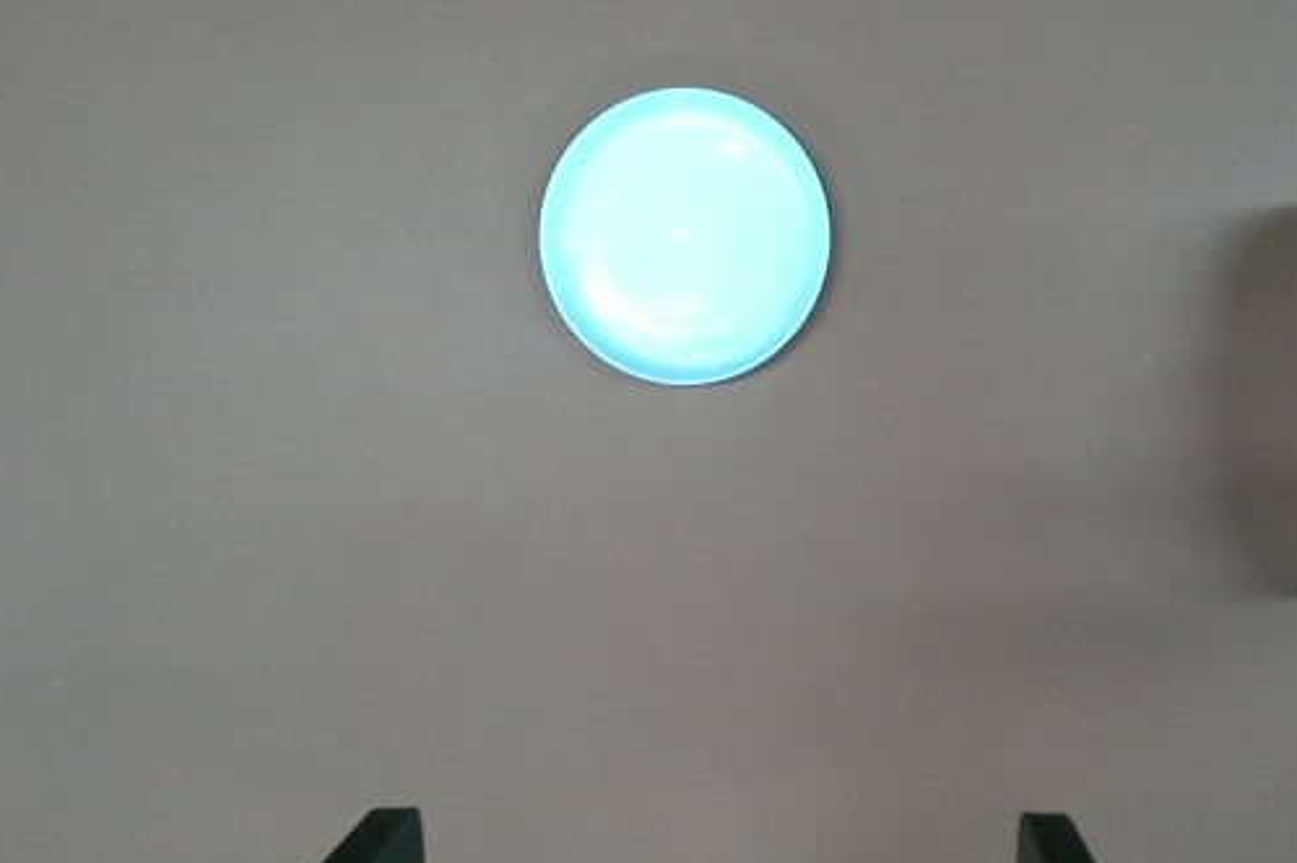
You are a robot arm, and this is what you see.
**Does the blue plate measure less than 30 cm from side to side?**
yes

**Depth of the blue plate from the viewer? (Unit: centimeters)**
~65.0 cm

